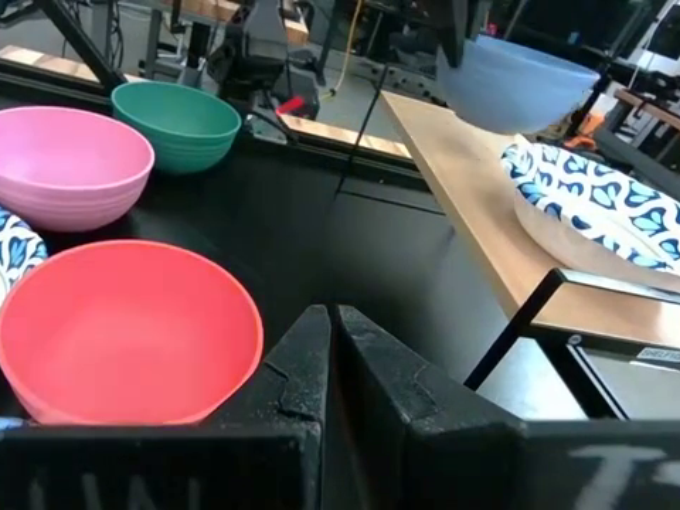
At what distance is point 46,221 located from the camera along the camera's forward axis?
0.355m

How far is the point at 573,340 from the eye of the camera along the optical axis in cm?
27.4

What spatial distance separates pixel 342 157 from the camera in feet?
2.336

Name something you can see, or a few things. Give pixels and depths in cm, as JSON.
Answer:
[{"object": "small label", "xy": [656, 356], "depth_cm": 29.2}, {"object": "shelf", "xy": [512, 241], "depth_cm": 34.1}]

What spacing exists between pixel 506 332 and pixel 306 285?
226 millimetres

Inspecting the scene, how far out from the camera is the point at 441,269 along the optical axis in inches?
22.38

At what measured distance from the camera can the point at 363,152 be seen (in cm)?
75.4

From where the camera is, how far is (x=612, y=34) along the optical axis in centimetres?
404.2

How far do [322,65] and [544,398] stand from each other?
3439mm

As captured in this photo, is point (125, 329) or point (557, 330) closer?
point (557, 330)

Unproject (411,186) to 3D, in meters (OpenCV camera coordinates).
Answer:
(0.111, -0.109, 0.747)

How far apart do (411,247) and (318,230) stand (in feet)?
0.407

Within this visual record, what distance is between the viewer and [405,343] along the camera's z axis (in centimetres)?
44.1

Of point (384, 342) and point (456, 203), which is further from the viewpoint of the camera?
point (456, 203)

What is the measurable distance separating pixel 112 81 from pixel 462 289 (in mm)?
519

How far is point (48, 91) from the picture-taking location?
579 mm

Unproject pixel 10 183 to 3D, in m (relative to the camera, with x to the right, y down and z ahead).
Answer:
(-0.248, -0.054, 0.325)

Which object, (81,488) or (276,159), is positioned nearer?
(81,488)
